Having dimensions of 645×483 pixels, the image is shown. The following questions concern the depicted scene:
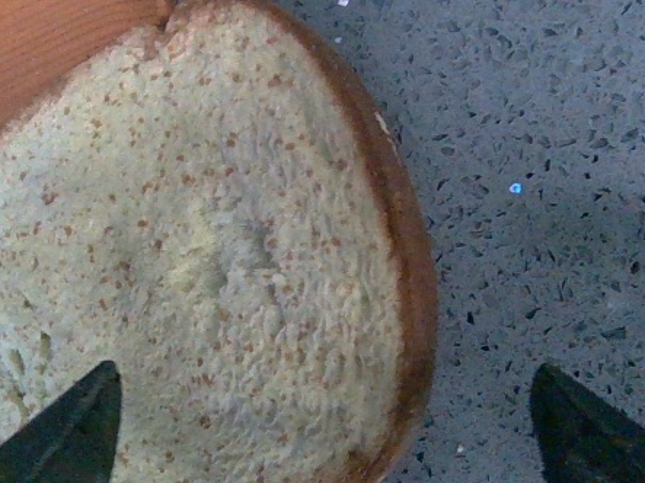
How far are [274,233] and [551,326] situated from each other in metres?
0.061

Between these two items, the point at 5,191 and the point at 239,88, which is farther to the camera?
the point at 5,191

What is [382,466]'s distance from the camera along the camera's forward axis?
0.098 meters

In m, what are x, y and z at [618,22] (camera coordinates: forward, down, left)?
(0.122, -0.044, -0.060)

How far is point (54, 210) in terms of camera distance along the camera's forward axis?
0.137m

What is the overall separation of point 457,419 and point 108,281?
84 millimetres

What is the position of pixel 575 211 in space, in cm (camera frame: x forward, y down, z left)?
(12.3, -0.6, -5.2)

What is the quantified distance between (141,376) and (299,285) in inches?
1.77

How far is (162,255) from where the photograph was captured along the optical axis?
12.0 centimetres

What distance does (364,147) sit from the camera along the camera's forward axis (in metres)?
0.101

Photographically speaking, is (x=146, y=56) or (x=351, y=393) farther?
(x=146, y=56)

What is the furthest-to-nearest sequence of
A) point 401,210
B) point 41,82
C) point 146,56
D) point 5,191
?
point 41,82
point 5,191
point 146,56
point 401,210

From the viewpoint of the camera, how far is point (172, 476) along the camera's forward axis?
0.120 metres

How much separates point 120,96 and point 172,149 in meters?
0.021

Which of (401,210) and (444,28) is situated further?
(444,28)

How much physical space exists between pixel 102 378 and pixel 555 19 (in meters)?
0.115

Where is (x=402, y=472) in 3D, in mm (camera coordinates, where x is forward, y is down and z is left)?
(133, 53, -18)

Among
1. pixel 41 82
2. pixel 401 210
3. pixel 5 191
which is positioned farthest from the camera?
pixel 41 82

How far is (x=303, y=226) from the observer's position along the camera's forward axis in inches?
4.13

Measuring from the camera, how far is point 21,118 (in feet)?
0.470

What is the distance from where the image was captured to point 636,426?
0.085 meters

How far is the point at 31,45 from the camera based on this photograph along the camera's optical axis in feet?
0.571

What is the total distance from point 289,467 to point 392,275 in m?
0.041
